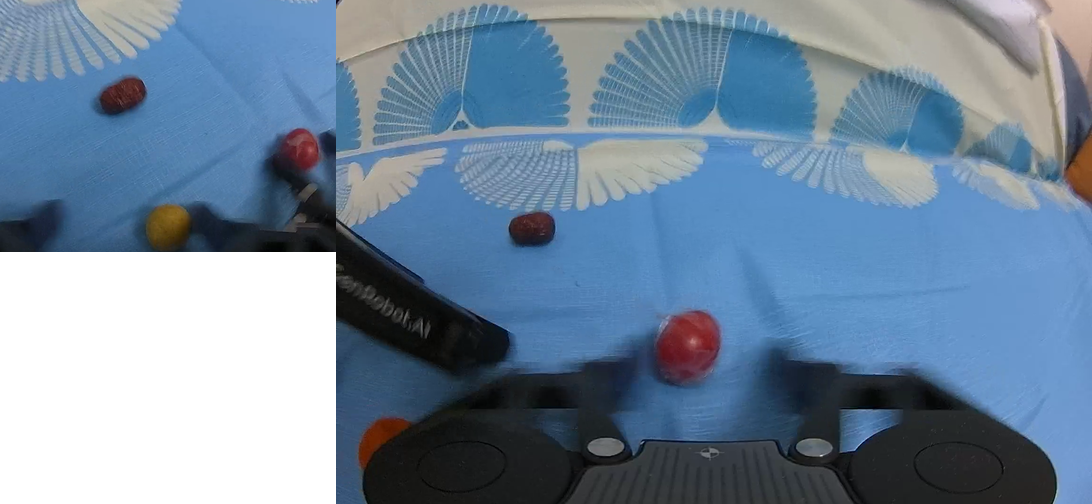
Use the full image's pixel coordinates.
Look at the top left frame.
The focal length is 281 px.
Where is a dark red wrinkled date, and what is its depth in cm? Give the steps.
Position in the image: (122, 96)
Opposite edges: (100, 107), (144, 85)
Span in the image = √((144 − 100)² + (107 − 85)²) = 49 px
Physical span ≈ 3.2 cm
Distance = focal length × physical span ÷ span in the image = 281 × 3.2 ÷ 49 = 18.4 cm
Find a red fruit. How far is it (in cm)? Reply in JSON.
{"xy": [298, 150], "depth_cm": 16.5}
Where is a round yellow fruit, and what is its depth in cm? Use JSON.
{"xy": [168, 227], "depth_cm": 13.9}
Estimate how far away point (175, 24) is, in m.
0.235
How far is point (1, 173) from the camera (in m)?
0.164
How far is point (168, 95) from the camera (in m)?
0.197
